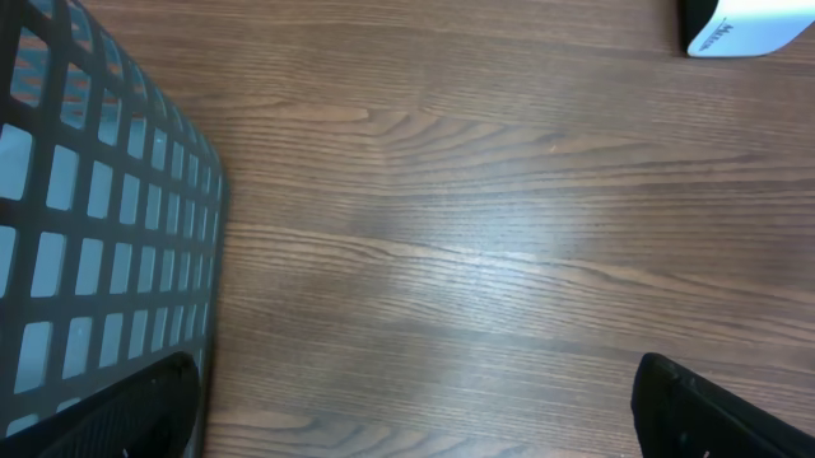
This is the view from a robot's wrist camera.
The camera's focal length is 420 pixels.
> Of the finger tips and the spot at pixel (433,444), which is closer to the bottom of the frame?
The spot at pixel (433,444).
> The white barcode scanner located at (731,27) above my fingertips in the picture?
Yes.
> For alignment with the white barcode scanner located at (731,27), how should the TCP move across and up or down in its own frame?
Right: 28 centimeters, up: 7 centimeters.
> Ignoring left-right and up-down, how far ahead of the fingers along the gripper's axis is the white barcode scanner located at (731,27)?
32 centimeters.
